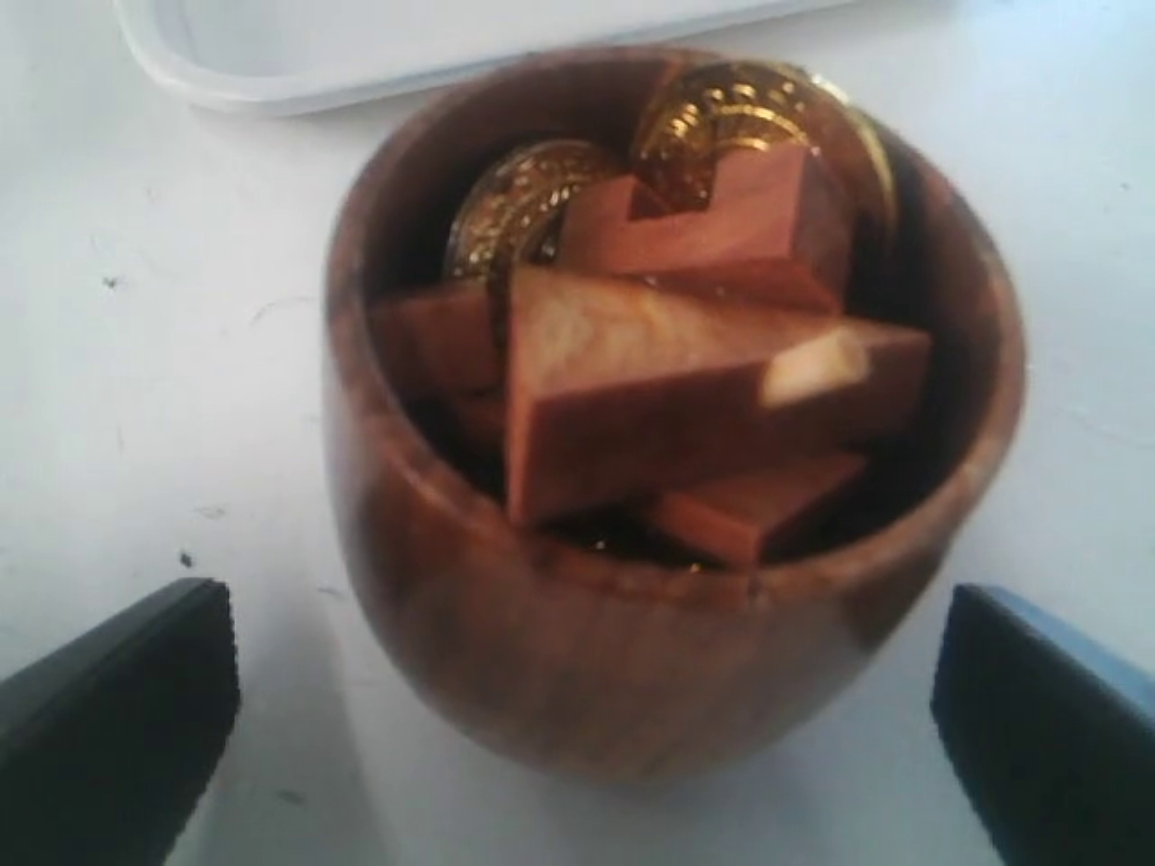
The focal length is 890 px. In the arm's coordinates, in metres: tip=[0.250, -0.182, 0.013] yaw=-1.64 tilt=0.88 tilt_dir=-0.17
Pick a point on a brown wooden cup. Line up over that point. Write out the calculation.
Brown wooden cup: at (668, 543)
Where the gripper would land: (588, 630)
Gap right in the picture ~ 0.000 m
Gap up in the picture ~ -0.005 m (as if seen from straight overhead; perspective puts the point's pixel above the landing spot)
Picture right, in the arm's axes = (cos(yaw), sin(yaw)) = (cos(-1.64), sin(-1.64)) = (-0.069, -0.998)
Picture up, in the arm's axes = (-sin(yaw), cos(yaw)) = (0.998, -0.069)
Move = gap right * picture right + gap up * picture up = 0.000 * (-0.069, -0.998) + (-0.005) * (0.998, -0.069) = (-0.005, 0.000) m
Target = tip + move = (0.250, -0.182) + (-0.005, 0.000) = (0.245, -0.182) m
Distance to move = sqrt((-0.005)**2 + 0.000**2) = 0.005 m
Already lined up (within 0.02 m)? 0.005 < 0.02, so yes
